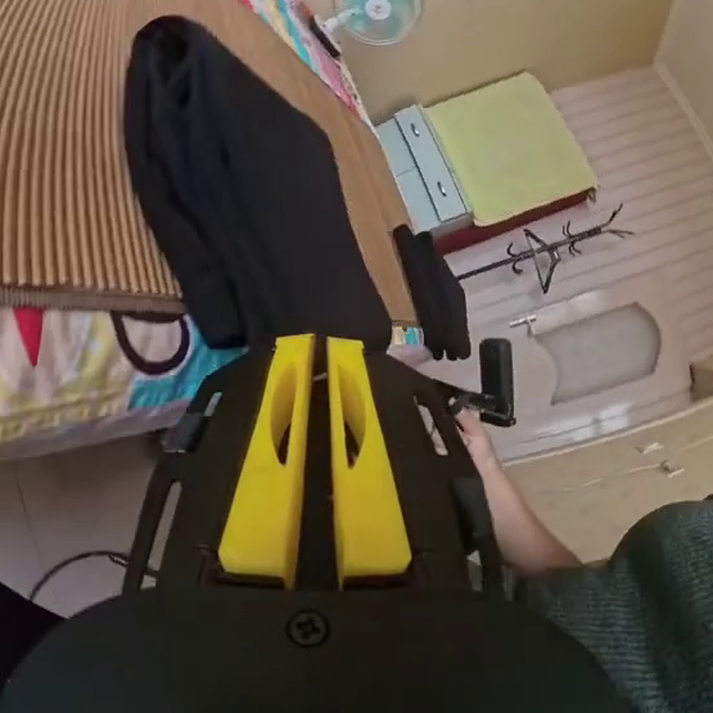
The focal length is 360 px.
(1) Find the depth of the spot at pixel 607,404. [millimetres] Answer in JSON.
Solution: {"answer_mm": 1964}
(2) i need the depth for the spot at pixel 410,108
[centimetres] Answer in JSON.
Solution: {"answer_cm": 181.8}
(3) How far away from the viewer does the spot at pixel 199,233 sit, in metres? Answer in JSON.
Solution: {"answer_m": 0.222}
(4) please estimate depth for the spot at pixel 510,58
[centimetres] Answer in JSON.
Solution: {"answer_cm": 157.8}
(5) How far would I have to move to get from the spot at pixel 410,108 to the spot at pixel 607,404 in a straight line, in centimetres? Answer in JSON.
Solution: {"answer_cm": 213.6}
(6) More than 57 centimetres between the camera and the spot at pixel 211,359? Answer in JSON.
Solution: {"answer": false}
